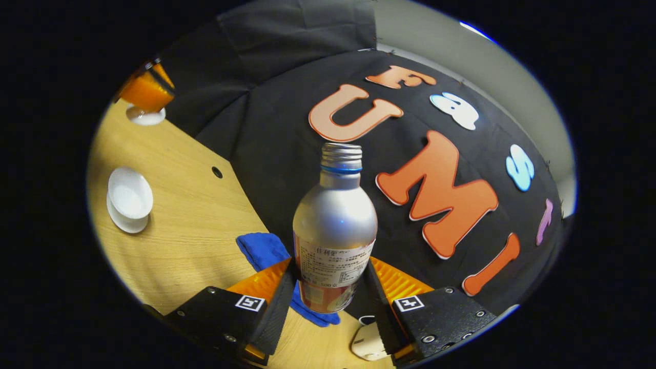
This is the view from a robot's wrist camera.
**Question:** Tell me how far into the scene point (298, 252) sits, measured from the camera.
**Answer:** Around 10.7 cm.

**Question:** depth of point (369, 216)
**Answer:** Around 10.0 cm.

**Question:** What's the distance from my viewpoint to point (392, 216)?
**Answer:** Around 42.2 cm.

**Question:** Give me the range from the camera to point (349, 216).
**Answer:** Around 9.3 cm.

